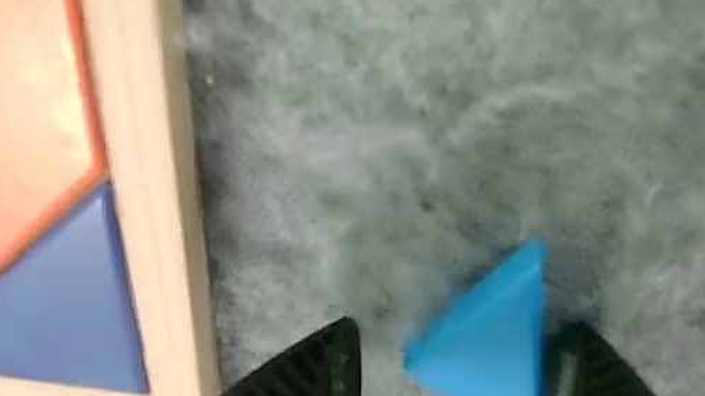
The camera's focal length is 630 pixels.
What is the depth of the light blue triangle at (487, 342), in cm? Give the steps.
Physical span ≈ 2.5 cm
Endpoints: (409, 341), (542, 344)
Apparent span = √((542 - 409)² + (344 - 341)²) = 133 px
Distance = focal length · physical span / apparent span = 630 · 2.5 / 133 = 11.8 cm
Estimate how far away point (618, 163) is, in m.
0.098
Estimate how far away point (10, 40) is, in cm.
8.5
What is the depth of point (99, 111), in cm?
9.2
